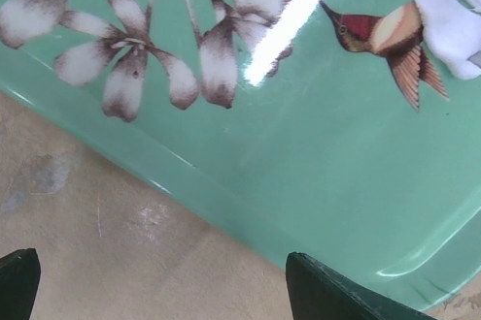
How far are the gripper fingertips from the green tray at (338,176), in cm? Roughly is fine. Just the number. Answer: 9
